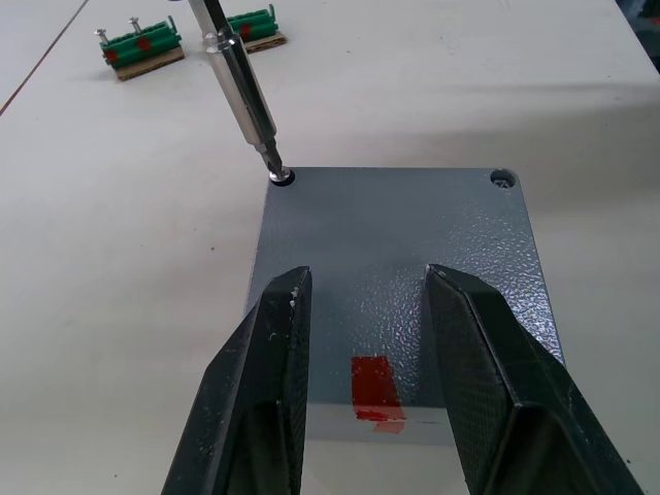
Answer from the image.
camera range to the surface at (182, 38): 28.1 centimeters
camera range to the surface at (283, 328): 6.9 centimeters
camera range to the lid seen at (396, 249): 10.9 centimeters
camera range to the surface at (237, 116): 10.3 centimeters
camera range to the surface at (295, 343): 7.0 centimeters
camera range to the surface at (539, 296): 9.8 centimeters
